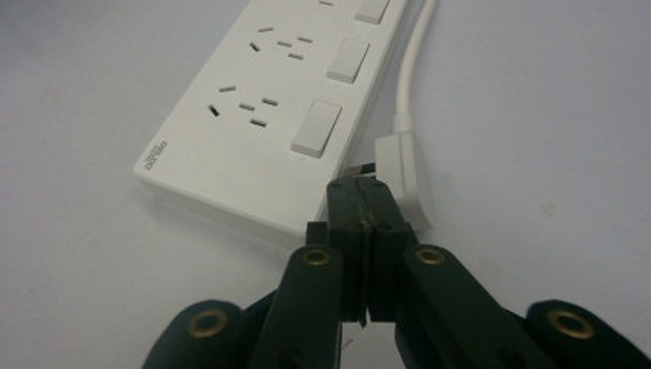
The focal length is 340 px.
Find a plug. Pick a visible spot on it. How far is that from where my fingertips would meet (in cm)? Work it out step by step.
Where the fingertips would meet: pixel (351, 203), depth ≈ 11.2 cm
Plug: pixel (401, 169), depth ≈ 12.8 cm
Forward = object depth - fingertip depth = 12.8 - 11.2 = 1.6 cm
Right of the fingertips ≈ 2.0 cm
Down from the fingertips ≈ -1.2 cm
Straight-line distance = sqrt(forward^2 + right^2 + down^2) = sqrt(1.6^2 + 2.0^2 + (-1.2)^2) = 2.8 cm
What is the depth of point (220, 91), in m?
0.16
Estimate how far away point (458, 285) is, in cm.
6.3
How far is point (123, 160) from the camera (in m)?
0.18
